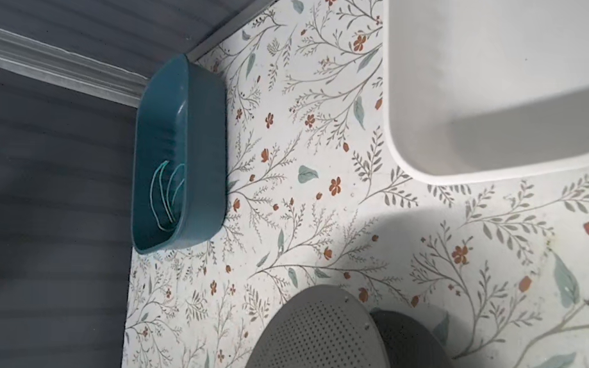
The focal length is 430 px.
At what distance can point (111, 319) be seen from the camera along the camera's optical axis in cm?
80.2

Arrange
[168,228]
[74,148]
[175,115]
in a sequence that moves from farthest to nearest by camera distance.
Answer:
[74,148] → [175,115] → [168,228]

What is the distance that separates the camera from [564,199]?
259 millimetres

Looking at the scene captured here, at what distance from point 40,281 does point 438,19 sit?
72.3 cm

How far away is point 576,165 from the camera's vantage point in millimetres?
200

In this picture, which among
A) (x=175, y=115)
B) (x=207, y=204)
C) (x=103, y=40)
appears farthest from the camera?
(x=103, y=40)

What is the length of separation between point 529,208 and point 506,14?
0.132m

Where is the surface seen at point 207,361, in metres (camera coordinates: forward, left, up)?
(0.544, 0.106, -0.207)

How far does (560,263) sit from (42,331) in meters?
0.768

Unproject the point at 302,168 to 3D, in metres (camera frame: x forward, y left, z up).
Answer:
(0.457, -0.010, 0.015)

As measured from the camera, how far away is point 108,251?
32.05 inches

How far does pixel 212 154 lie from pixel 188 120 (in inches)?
1.92

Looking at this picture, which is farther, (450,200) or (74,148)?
(74,148)

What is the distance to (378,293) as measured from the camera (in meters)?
0.358

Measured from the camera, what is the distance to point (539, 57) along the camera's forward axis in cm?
28.1

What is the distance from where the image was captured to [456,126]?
1.055 feet

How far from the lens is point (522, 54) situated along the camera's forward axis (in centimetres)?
29.0

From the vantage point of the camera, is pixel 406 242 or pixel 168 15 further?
pixel 168 15

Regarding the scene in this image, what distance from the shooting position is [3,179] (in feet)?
2.383

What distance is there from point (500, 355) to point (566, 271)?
0.068 meters

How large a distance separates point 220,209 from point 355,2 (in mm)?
279

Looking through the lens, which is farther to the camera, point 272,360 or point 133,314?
point 133,314

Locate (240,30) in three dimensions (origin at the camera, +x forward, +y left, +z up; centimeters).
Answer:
(60.0, 7.3, 19.8)
